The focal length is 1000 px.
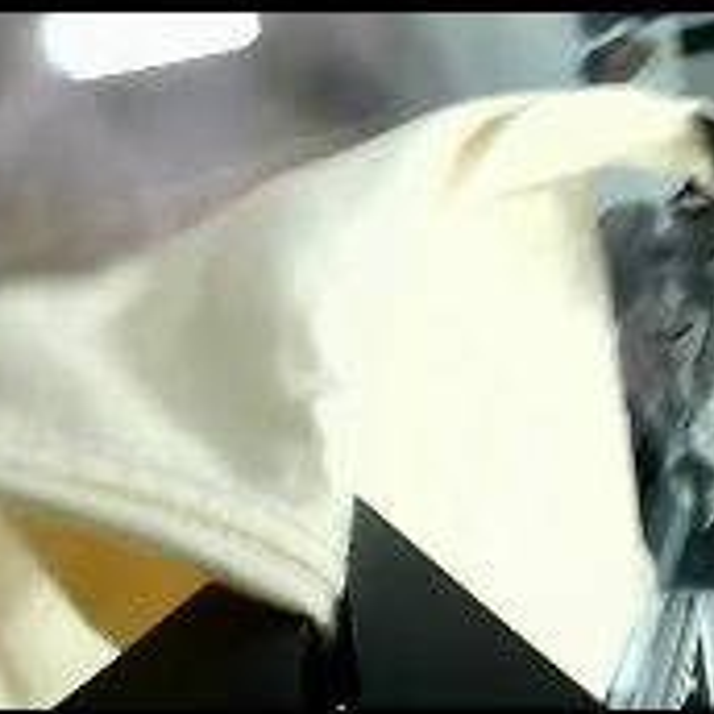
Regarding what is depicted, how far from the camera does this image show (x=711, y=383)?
92.4cm

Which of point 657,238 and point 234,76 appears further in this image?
point 657,238

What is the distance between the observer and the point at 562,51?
0.702m

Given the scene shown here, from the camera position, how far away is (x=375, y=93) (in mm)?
464

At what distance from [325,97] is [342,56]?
26mm

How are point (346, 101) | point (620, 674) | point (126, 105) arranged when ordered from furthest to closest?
1. point (620, 674)
2. point (346, 101)
3. point (126, 105)

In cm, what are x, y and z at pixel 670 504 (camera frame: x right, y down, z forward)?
(28.7, 13.5, 91.7)

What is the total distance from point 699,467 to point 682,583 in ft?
0.399

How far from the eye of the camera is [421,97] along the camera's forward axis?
508mm

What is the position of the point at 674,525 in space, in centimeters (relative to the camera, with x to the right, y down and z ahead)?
(29.2, 15.5, 92.1)

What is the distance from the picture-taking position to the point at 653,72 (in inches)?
36.52

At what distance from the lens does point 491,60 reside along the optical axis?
58.7cm

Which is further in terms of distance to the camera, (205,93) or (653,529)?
(653,529)

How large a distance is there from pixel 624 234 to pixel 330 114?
47.8 cm

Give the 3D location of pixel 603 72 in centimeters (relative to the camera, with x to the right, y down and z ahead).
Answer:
(19.4, -22.3, 79.2)

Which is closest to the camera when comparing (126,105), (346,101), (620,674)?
(126,105)

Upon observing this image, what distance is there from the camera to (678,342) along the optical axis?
908mm

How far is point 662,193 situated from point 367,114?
0.545 metres

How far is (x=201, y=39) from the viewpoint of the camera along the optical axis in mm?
352

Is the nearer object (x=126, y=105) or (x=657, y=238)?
(x=126, y=105)

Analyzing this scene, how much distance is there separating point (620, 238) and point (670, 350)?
0.460 ft

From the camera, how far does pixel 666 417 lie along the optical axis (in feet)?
3.039

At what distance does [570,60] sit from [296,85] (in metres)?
0.371
